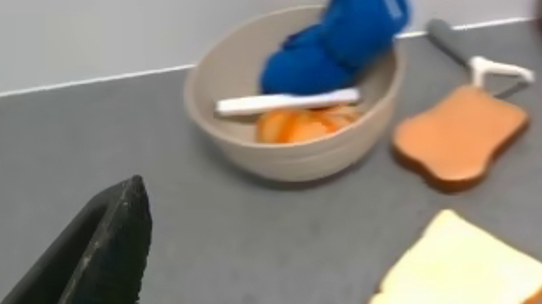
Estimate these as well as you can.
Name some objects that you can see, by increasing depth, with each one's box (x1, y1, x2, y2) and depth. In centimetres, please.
1. brown toast slice: [393, 86, 530, 192], 52.6 cm
2. orange food item: [255, 105, 357, 143], 52.8 cm
3. white stick: [217, 87, 360, 117], 54.9 cm
4. beige bowl: [184, 7, 404, 182], 56.9 cm

